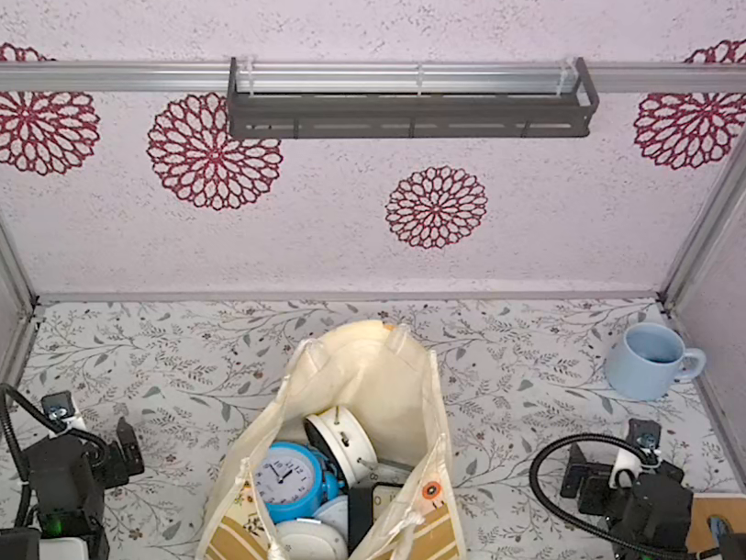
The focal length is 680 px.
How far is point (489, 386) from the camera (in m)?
1.114
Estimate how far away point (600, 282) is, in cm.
126.2
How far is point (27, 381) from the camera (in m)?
1.115
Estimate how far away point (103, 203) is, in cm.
112.0
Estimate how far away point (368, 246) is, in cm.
120.6
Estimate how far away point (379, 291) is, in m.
1.269
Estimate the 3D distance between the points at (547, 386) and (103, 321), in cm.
76.7
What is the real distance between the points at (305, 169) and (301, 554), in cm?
59.8
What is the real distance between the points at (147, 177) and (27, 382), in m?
0.386
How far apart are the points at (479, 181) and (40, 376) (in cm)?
78.5
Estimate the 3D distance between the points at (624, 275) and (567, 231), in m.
0.162
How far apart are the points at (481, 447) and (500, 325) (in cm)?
25.9
